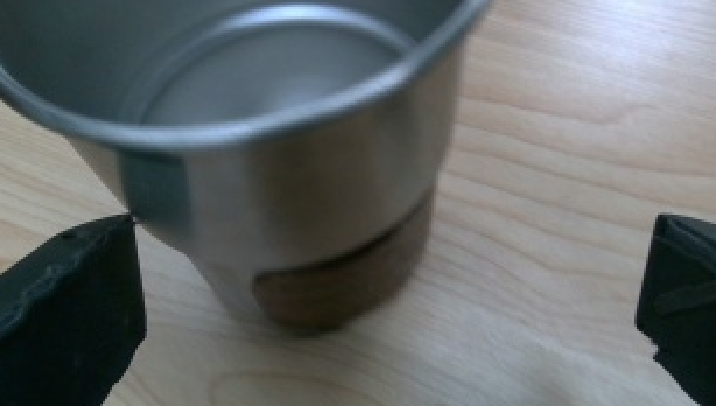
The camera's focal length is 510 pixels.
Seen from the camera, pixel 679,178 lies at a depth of 14.5 centimeters.
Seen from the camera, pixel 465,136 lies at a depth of 15.7 centimeters.
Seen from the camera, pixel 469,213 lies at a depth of 14.3 centimeters.
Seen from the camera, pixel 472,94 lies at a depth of 16.6 centimeters.
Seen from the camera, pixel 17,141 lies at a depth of 16.8 centimeters.
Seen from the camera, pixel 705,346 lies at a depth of 7.2 centimeters.
